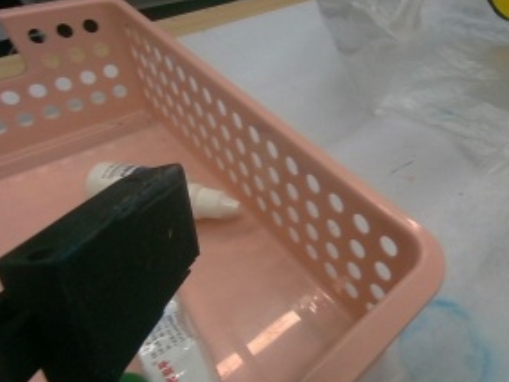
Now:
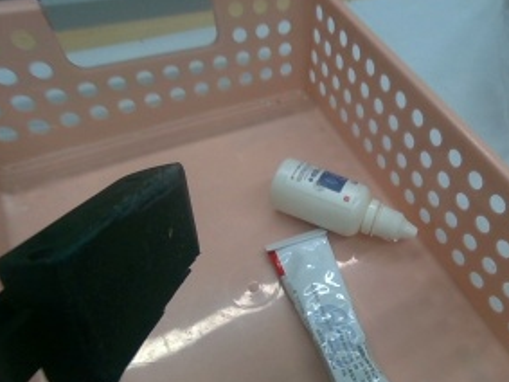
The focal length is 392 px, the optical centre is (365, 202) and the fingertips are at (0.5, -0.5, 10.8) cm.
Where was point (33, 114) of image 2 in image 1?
out of view
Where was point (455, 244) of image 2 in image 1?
[271, 206]
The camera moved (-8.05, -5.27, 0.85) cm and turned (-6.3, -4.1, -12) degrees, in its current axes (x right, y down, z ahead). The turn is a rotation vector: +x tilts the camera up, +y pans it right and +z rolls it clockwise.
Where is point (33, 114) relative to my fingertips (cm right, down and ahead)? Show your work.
In image 1: out of view, so can't triangulate
Estimated depth ≈ 20.9 cm
Right of the camera ≈ -17.9 cm
Down from the camera ≈ -4.7 cm
Offset = (right, down, depth) - fingertips = (-17.9, -4.7, 20.9) - (0.5, -0.5, 10.8) = (-18.4, -4.2, 10.1) cm
Would the fingertips close on that exact spot? no
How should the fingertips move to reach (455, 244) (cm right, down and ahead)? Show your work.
In image 1: (271, 206)
Lens distortion: small
Corrected for the turn = (271, 206) rotated by (6.3, 4.1, 12) degrees = (305, 147)
Parallax in x = 305 - 455 = -150 px
Pixels from centre = 305 - 365 = -60 px
Depth = (focal length · move right - pixels from centre · move ahead) / parallax = (392 · (-8.05) - (-60) · 0.85) / (-150) = (-3155.6 - (-51)) / (-150) = -3104.6 / (-150) = 20.7 cm
Right of the camera = (x - centre x) · depth / focal length = (455 - 365) · 20.7 / 392 = 4.8 cm
Down from the camera = (y - centre y) · depth / focal length = (244 - 202) · 20.7 / 392 = 2.2 cm
Offset = (right, down, depth) - fingertips = (4.8, 2.2, 20.7) - (0.5, -0.5, 10.8) = (4.3, 2.7, 9.9) cm
Would the fingertips close on that exact spot? no
